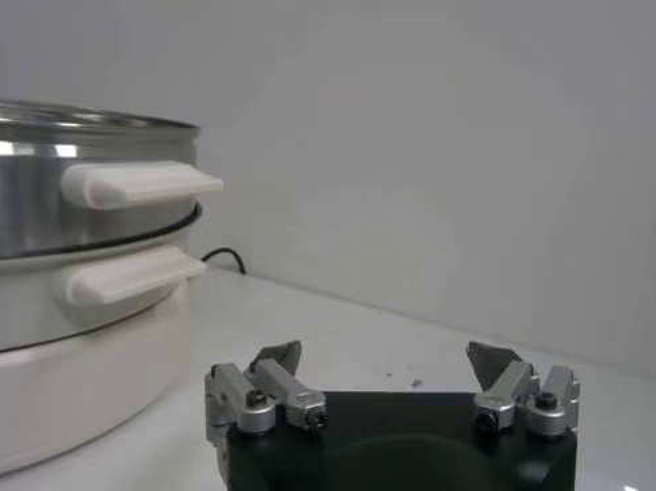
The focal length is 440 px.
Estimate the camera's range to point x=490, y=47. Somewhere near 0.472 meters.
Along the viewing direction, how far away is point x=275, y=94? 0.600 meters from the camera.
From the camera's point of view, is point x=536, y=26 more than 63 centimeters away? no
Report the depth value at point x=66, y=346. Roughly 0.282 meters from the viewpoint.
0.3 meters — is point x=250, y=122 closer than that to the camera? no
